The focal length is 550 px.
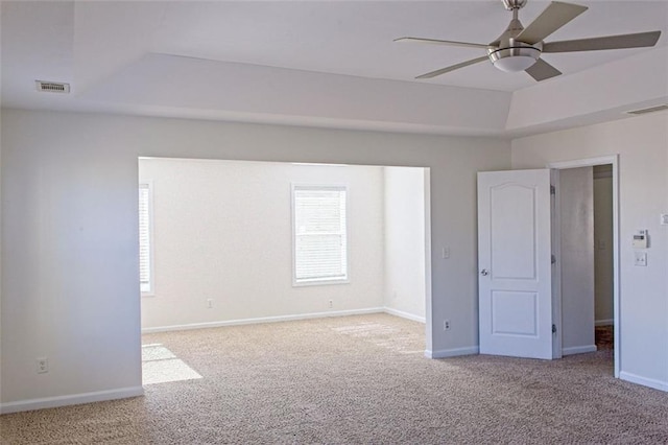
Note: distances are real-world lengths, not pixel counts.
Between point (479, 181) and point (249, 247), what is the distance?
3.61 m

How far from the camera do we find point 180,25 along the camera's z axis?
3379 millimetres

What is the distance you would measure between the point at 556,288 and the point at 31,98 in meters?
5.22

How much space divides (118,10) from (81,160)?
2180 mm

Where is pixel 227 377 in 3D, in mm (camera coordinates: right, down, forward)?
(-1029, 1491, 5297)

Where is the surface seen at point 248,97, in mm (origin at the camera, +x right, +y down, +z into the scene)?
(-699, -1025, 4523)

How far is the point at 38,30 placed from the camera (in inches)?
108

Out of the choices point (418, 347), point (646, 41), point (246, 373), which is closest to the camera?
point (646, 41)

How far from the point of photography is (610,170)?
290 inches

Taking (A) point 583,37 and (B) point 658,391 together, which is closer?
(A) point 583,37

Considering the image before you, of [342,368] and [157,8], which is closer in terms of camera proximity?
[157,8]

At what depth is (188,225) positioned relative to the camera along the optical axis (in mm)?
7816

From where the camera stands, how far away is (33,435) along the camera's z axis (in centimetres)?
388

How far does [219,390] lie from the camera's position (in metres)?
4.90

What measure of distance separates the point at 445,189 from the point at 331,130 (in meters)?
1.49

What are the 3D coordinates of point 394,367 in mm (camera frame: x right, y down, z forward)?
(611, 1473, 5609)

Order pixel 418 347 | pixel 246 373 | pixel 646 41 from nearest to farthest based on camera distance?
pixel 646 41, pixel 246 373, pixel 418 347

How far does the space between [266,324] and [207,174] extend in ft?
7.70

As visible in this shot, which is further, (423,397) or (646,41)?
(423,397)

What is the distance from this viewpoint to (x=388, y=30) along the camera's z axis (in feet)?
11.6

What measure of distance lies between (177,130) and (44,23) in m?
2.23

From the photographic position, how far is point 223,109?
454 centimetres

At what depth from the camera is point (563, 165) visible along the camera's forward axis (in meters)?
5.77
